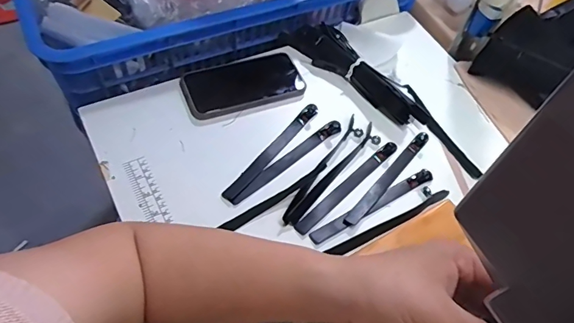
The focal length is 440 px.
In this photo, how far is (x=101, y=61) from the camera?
540 mm

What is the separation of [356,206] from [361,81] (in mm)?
186

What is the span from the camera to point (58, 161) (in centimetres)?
130.2

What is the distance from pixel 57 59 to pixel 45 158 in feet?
2.977

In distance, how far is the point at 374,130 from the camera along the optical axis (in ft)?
1.865

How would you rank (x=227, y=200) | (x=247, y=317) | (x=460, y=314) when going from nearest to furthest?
(x=460, y=314), (x=247, y=317), (x=227, y=200)

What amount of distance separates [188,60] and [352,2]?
0.265 m

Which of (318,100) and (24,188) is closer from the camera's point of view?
(318,100)

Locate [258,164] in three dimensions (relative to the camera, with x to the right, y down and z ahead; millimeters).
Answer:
(-34, 4, 528)

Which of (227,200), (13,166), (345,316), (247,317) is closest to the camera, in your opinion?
(345,316)

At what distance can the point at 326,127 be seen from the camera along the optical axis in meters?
0.563

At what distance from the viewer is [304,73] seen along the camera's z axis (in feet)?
2.000

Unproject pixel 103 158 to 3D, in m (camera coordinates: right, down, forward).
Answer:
(-0.211, -0.003, 0.502)

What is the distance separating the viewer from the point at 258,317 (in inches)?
13.42

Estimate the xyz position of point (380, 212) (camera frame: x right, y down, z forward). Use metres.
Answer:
(0.110, 0.060, 0.513)

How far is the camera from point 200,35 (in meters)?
0.574

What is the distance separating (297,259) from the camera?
0.310 m

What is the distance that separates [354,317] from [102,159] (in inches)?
13.80

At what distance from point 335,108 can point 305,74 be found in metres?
0.067

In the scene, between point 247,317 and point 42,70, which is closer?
point 247,317

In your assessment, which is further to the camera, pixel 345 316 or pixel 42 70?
pixel 42 70

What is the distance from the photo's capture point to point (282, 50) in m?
0.634

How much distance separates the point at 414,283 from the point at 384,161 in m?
0.299
